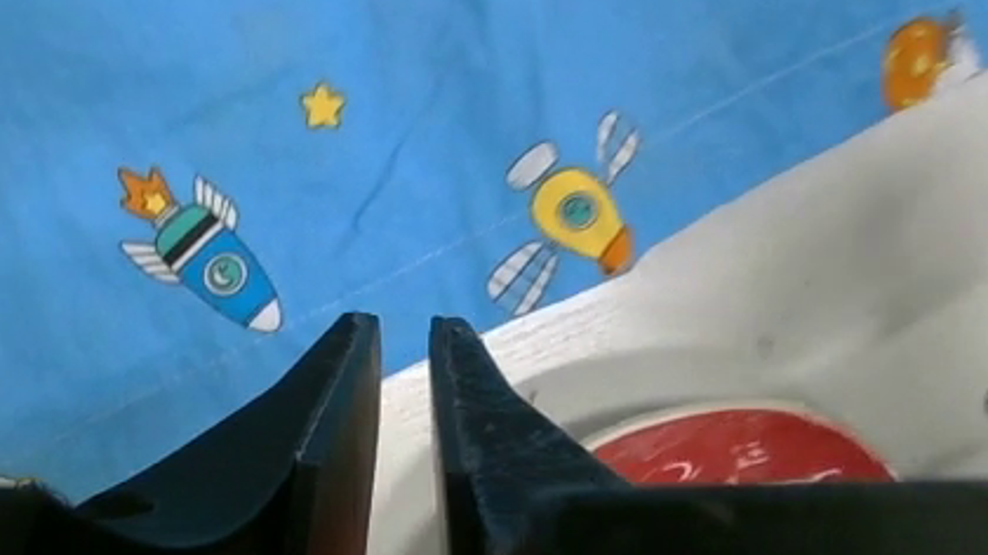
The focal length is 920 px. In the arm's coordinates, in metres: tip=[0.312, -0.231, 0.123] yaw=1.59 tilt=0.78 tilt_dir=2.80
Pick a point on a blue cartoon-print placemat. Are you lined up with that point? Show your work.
Blue cartoon-print placemat: pixel (154, 12)
Going straight down, the gripper lands at: (280, 228)
Offset right in the image ≈ -0.030 m
Offset up in the image ≈ 0.058 m
Image right, in the arm's axes = (cos(yaw), sin(yaw)) = (cos(1.59), sin(1.59)) = (-0.019, 1.000)
Image up, in the arm's axes = (-sin(yaw), cos(yaw)) = (-1.000, -0.019)
Move = offset right * image right + offset up * image up = -0.030 * (-0.019, 1.000) + 0.058 * (-1.000, -0.019) = (-0.057, -0.031) m
Target = tip + move = (0.312, -0.231) + (-0.057, -0.031) = (0.255, -0.262) m
Length of the move = sqrt((-0.057)^2 + (-0.031)^2) = 0.065 m
Lined up (within 0.02 m)? 0.065 >= 0.02, so no
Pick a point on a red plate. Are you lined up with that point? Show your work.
Red plate: pixel (753, 443)
Going straight down, the gripper lands at: (280, 228)
Offset right in the image ≈ 0.152 m
Offset up in the image ≈ -0.080 m
Image right, in the arm's axes = (cos(yaw), sin(yaw)) = (cos(1.59), sin(1.59)) = (-0.019, 1.000)
Image up, in the arm's axes = (-sin(yaw), cos(yaw)) = (-1.000, -0.019)
Move = offset right * image right + offset up * image up = 0.152 * (-0.019, 1.000) + (-0.080) * (-1.000, -0.019) = (0.077, 0.154) m
Target = tip + move = (0.312, -0.231) + (0.077, 0.154) = (0.389, -0.077) m
Length of the move = sqrt(0.077^2 + 0.154^2) = 0.172 m
Lined up (within 0.02 m)? 0.172 >= 0.02, so no
